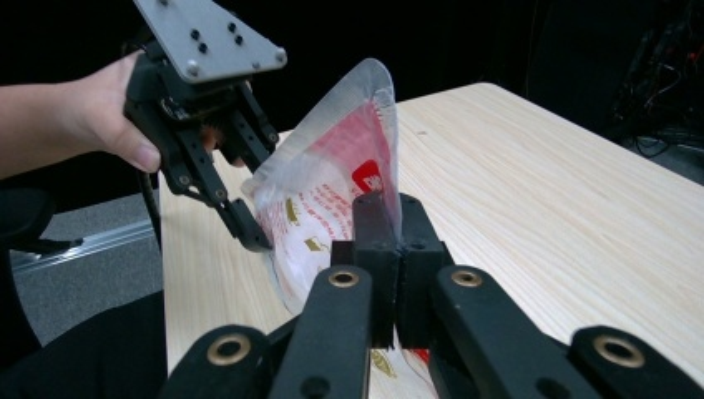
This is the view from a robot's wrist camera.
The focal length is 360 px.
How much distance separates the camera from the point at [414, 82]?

5.1 feet

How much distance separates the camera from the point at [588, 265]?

1.1 feet

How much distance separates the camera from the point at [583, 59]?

4.4 feet

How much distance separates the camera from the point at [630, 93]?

4.9 feet

